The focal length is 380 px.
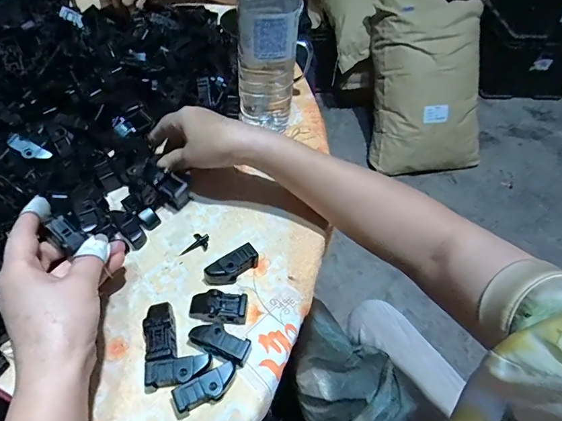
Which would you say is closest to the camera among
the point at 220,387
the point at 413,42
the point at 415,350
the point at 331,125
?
the point at 220,387

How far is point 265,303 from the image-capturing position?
344mm

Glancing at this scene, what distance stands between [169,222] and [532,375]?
32.1cm

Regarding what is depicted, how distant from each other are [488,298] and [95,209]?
1.135ft

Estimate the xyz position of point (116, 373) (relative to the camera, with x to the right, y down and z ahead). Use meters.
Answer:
(-0.130, 0.129, 0.303)

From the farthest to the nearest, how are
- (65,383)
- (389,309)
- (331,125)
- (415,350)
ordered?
1. (331,125)
2. (389,309)
3. (415,350)
4. (65,383)

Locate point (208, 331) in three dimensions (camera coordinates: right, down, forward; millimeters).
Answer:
(-57, 96, 303)

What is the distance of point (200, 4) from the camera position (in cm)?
66.9

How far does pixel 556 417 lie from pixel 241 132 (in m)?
0.302

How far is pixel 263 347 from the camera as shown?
320 millimetres

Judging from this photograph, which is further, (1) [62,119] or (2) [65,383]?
(1) [62,119]

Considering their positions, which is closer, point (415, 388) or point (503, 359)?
point (503, 359)

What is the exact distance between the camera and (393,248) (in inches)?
14.19

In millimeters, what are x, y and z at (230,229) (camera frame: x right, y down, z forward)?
(-51, 20, 390)

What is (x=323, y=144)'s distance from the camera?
48.8 cm

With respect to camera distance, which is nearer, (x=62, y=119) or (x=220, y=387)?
(x=220, y=387)

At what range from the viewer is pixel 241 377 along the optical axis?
11.99 inches

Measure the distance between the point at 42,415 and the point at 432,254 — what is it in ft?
1.018

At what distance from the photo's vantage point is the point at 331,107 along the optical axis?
190.8 cm

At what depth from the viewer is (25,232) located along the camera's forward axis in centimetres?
27.2

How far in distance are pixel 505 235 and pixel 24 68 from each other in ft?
5.520

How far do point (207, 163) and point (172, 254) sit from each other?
9.4cm

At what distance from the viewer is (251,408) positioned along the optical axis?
294 millimetres
